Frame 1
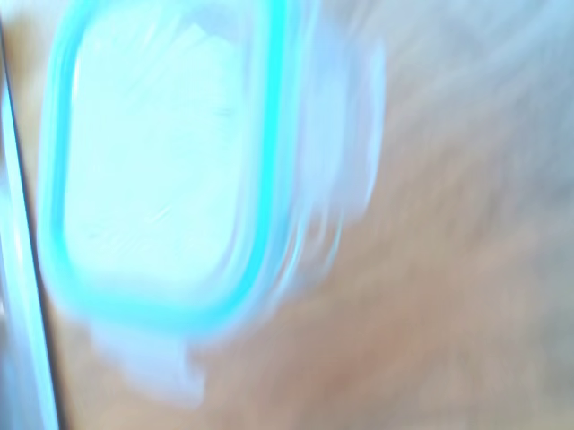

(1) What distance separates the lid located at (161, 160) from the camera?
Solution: About 278mm from the camera.
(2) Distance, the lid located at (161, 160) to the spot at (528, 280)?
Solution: Looks like 183mm.
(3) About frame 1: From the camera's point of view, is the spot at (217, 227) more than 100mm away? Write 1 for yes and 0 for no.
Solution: 1
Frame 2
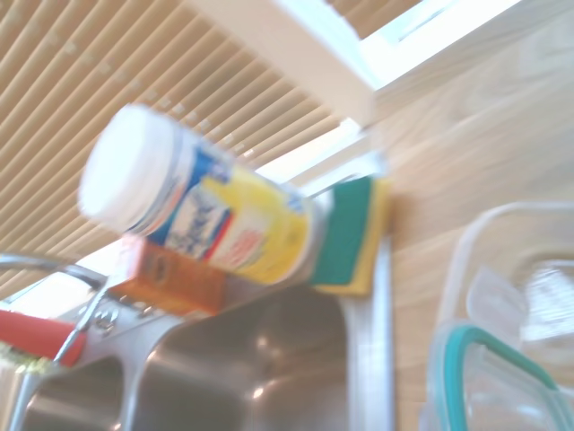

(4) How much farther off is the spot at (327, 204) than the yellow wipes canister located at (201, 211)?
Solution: It's 86mm deeper.
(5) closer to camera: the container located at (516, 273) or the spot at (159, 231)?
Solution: Looks like the container located at (516, 273).
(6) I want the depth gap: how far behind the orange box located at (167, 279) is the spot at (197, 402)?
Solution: Looks like 148mm.
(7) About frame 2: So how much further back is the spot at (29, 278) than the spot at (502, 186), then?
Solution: 822mm farther.
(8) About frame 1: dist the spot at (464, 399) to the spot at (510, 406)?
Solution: That's roughly 15mm.
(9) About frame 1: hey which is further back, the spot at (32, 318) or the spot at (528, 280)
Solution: the spot at (32, 318)
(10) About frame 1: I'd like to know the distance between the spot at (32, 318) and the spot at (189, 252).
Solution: The distance is about 133mm.
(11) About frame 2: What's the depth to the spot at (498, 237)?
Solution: About 411mm.
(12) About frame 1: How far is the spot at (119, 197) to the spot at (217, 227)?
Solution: Looks like 73mm.
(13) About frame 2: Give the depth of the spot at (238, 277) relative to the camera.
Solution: About 637mm.
